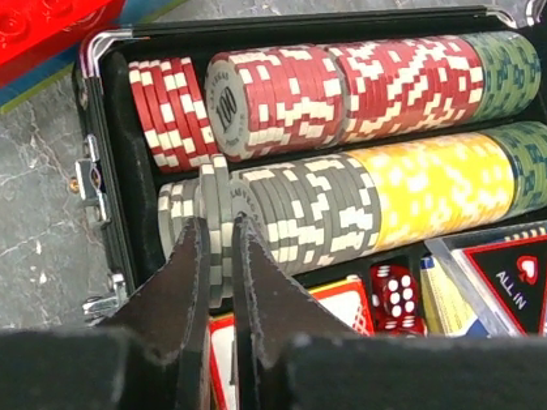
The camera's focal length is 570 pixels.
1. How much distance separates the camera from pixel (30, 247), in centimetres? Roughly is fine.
It's 19 centimetres away.
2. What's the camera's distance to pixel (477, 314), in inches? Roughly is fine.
That's 9 inches.
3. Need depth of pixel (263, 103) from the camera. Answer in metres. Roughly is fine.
0.19 metres.
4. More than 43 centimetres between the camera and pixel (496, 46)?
No.
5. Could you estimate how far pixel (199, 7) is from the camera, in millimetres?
237 millimetres or so.
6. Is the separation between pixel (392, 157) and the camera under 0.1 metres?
No.
